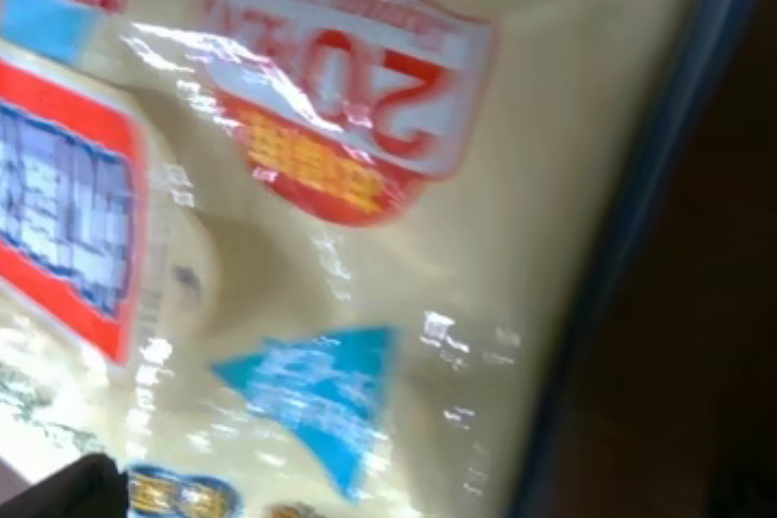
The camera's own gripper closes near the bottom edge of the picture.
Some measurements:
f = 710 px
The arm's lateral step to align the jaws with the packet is three centimetres to the left.
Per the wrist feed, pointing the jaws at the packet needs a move up.
